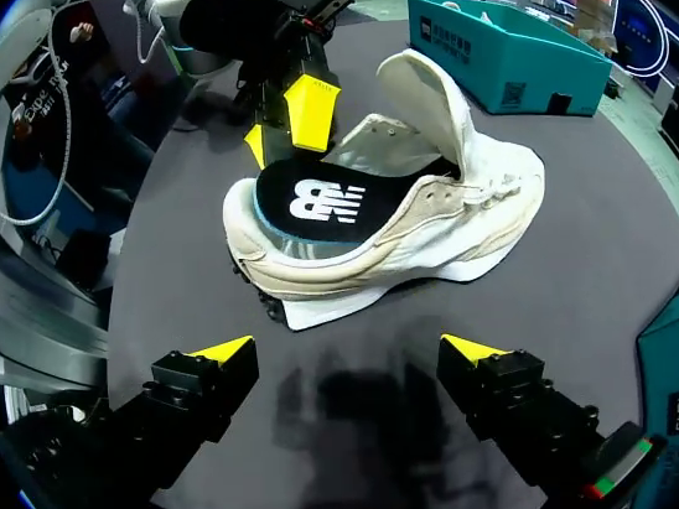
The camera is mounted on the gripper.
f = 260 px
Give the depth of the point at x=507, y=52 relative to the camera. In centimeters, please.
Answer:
21 centimeters.
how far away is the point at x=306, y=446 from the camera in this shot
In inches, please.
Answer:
7 inches.
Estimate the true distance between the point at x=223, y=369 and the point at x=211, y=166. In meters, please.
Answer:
0.35 meters.
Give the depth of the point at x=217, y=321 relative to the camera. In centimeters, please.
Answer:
23 centimeters.
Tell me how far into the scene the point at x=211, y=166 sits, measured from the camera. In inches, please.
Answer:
14 inches.
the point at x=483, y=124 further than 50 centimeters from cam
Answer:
No.
